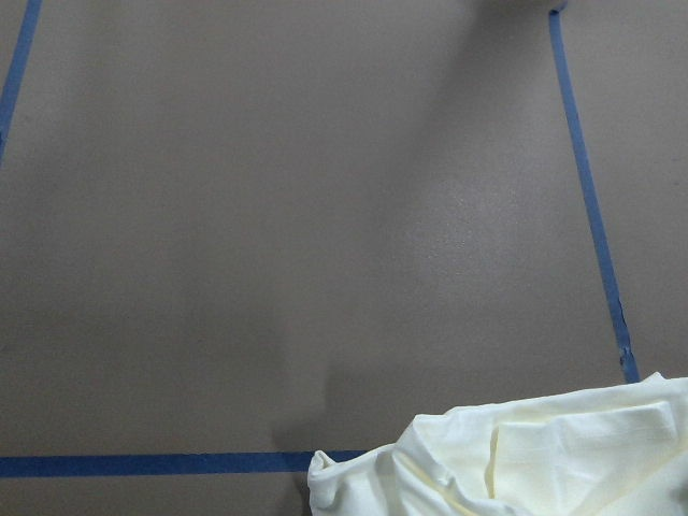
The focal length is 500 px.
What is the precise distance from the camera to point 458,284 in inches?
12.57

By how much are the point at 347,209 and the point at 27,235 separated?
0.194 metres

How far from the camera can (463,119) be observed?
0.367 metres

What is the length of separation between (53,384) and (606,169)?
388 millimetres

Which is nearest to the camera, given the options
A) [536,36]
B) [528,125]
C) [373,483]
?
[373,483]

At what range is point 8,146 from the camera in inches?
12.40

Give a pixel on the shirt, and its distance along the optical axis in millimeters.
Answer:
(505, 458), 276 millimeters

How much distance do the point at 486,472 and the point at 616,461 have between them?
8.0 centimetres

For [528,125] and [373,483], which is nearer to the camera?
[373,483]

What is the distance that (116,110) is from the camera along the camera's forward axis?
13.14 inches

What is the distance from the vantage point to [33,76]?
0.335 m

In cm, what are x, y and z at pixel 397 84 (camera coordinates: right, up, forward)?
(3.9, 13.1, 37.1)

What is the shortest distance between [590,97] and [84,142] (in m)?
0.370

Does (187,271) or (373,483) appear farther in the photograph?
(187,271)

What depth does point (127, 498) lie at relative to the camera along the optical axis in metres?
0.255

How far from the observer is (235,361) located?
285 mm

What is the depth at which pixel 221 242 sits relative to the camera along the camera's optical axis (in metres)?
0.310

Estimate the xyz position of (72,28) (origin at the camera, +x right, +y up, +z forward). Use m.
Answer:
(-0.193, 0.165, 0.352)
